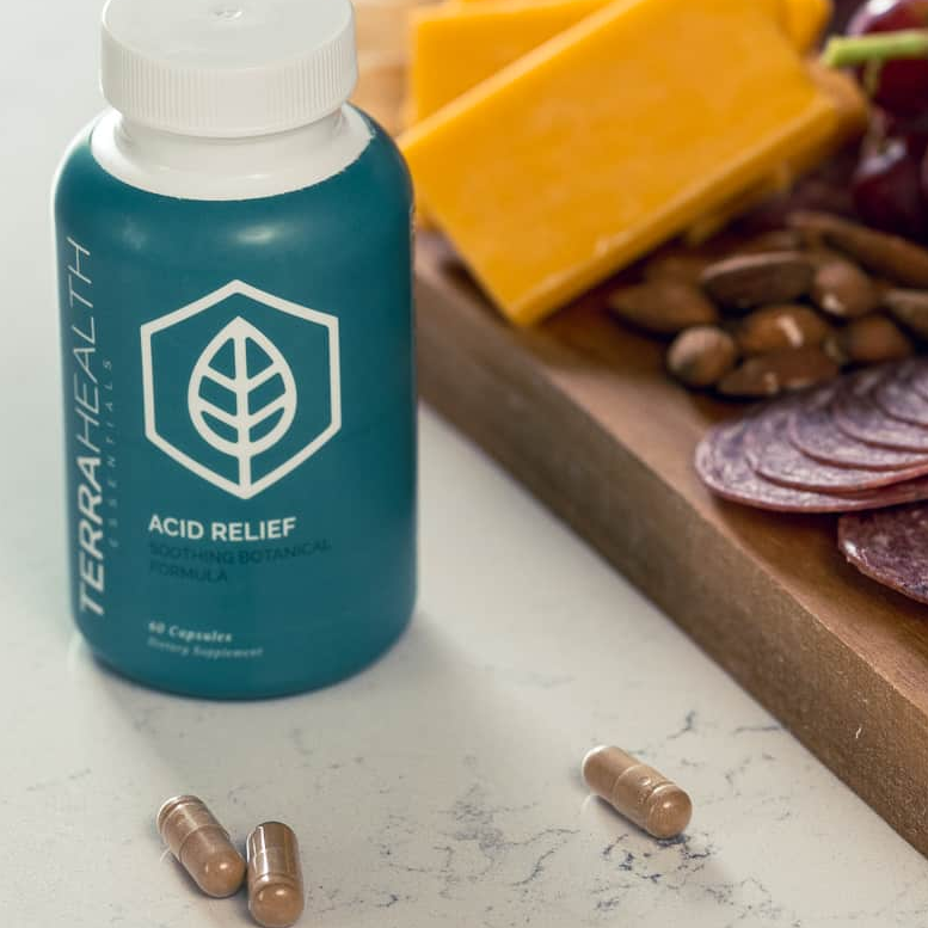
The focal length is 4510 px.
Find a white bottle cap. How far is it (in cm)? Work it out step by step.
Location: (228, 49)
Edges: (102, 51), (356, 44)
Apparent size = sqrt((356 - 102)^2 + (51 - 44)^2) = 254 px
Actual size ≈ 3.6 cm
Distance = focal length * actual size / apparent size = 4510 * 3.6 / 254 = 63.9 cm
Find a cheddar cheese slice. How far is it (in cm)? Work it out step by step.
Location: (618, 137)
Edges: (447, 234), (784, 35)
Apparent size = sqrt((784 - 447)^2 + (234 - 35)^2) = 391 px
Actual size ≈ 6.7 cm
Distance = focal length * actual size / apparent size = 4510 * 6.7 / 391 = 77.3 cm
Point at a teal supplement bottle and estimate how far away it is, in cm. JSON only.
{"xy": [238, 343], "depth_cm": 64.9}
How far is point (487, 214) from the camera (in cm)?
76.0
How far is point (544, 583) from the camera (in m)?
0.729
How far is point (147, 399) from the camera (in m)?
0.655
